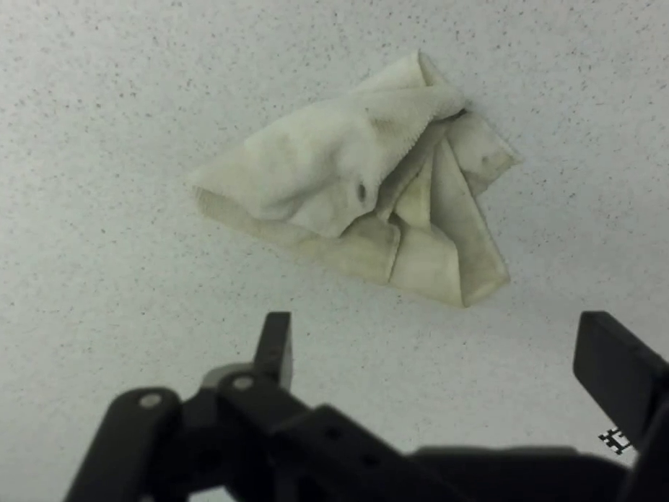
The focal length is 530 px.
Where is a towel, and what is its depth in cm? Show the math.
Location: (351, 185)
Edge pixels: (333, 269), (422, 55)
Apparent size = √((422 − 333)² + (269 − 55)²) = 232 px
Physical size ≈ 14.6 cm
Distance from the camera = focal length × physical size / apparent size = 530 × 14.6 / 232 = 33.4 cm
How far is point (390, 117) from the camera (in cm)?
30.4
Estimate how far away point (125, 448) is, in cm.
9.5
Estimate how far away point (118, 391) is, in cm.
42.4
